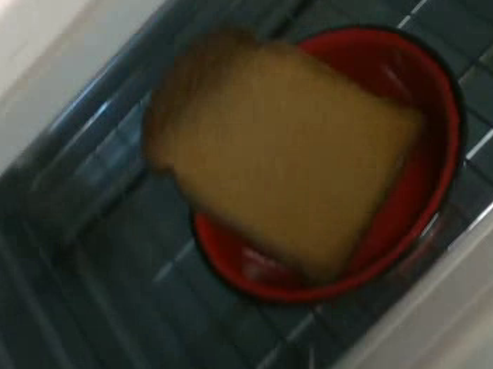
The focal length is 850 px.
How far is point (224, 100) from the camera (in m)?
0.43
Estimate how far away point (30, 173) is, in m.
0.61
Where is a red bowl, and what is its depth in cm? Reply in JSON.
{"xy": [384, 59], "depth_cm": 43.6}
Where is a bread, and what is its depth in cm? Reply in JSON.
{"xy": [274, 143], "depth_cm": 43.1}
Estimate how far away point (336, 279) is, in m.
0.43
